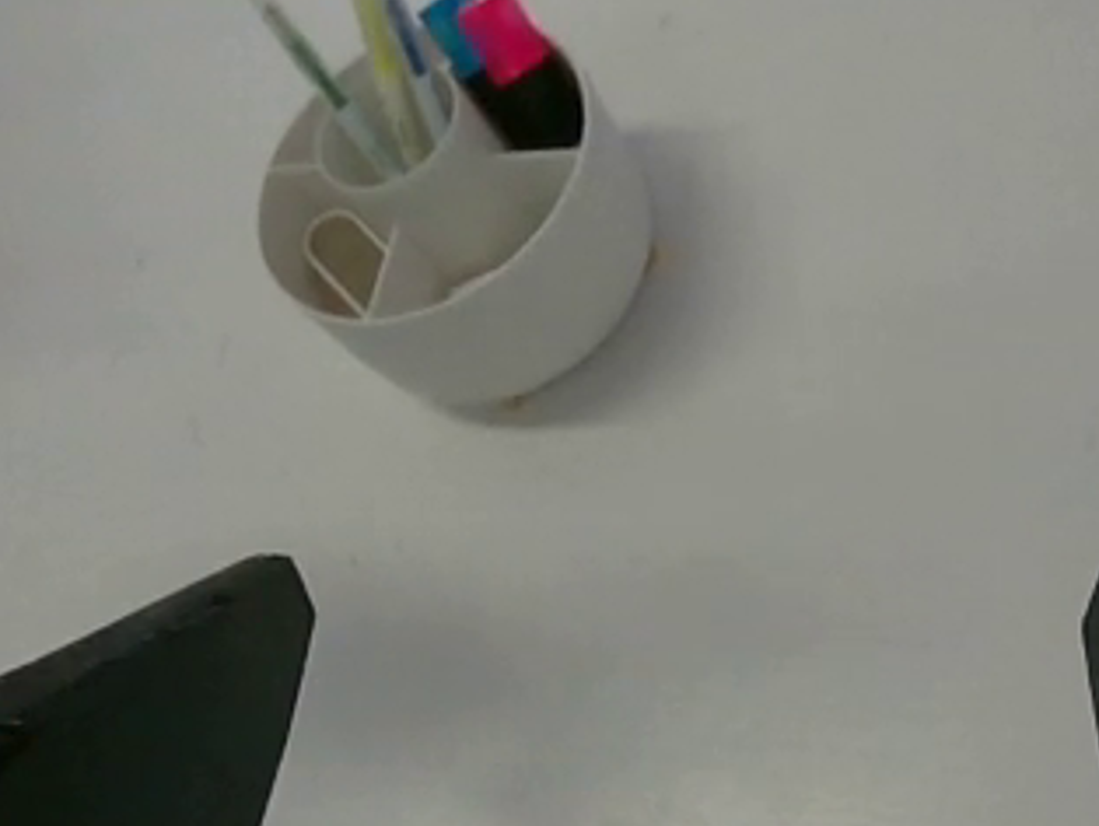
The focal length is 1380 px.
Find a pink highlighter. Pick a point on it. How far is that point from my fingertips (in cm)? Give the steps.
Where the fingertips would meet: pixel (686, 594), depth: about 14.9 cm
Pink highlighter: pixel (537, 103), depth: about 54.8 cm
Ahead = object depth - fingertip depth = 54.8 - 14.9 = 39.9 cm
Right of the fingertips: about -7.5 cm
Down from the fingertips: about -14.4 cm
Total distance = sqrt(ahead^2 + right^2 + down^2) = sqrt(39.9^2 + (-7.5)^2 + (-14.4)^2) = 43.1 cm
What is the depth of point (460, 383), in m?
0.555
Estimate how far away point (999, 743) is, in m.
0.469
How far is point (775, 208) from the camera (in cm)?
59.7
